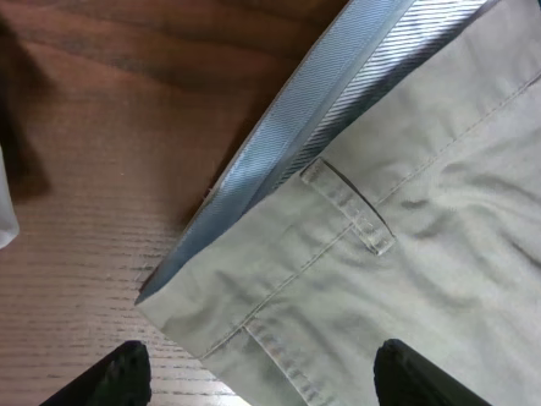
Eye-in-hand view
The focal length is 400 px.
With respect to the gripper tips, the lateral displacement of the fabric at (493, 160) is 102 mm right.
Moving straight along its axis, the tool tip reaches the level of the fabric at (493, 160) after 98 mm.
According to the wrist camera, the fabric at (493, 160) sits relative to the claw's center line at 19 mm up.
